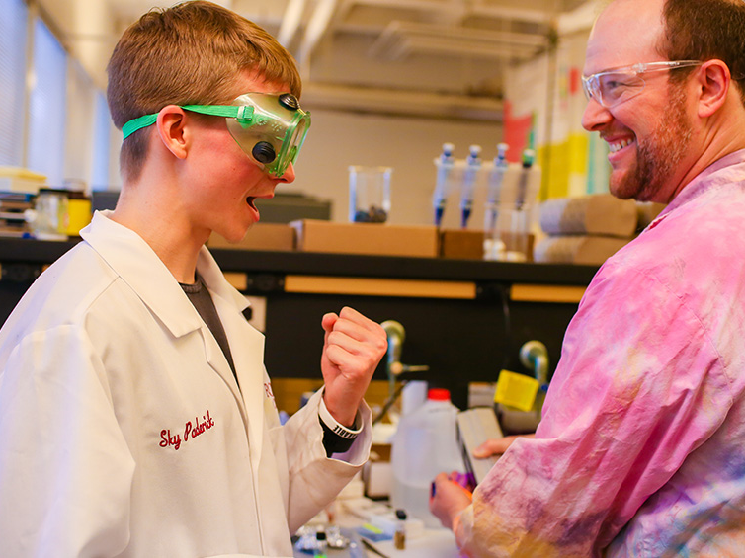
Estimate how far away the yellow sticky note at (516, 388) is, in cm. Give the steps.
Endpoints: (496, 385), (536, 396)
Actual span ≈ 11.7 cm
Span in the image = √((536 − 496)² + (396 − 385)²) = 41 px
Focal length ≈ 680 px
Distance = focal length × actual span / span in the image = 680 × 11.7 / 41 = 194.0 cm
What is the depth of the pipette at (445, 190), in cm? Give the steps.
Endpoints: (446, 143), (440, 228)
Actual span ≈ 31.1 cm
Span in the image = √((446 − 440)² + (228 − 143)²) = 85 px
Distance = focal length × actual span / span in the image = 680 × 31.1 / 85 = 248.8 cm
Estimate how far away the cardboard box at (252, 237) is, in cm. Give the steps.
Endpoints: (210, 235), (295, 237)
Actual span ≈ 26.0 cm
Span in the image = √((295 − 210)² + (237 − 235)²) = 85 px
Distance = focal length × actual span / span in the image = 680 × 26.0 / 85 = 208.0 cm
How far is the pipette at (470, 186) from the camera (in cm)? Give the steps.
Endpoints: (476, 145), (462, 228)
Actual span ≈ 31.0 cm
Span in the image = √((476 − 462)² + (228 − 145)²) = 84 px
Distance = focal length × actual span / span in the image = 680 × 31.0 / 84 = 251.0 cm
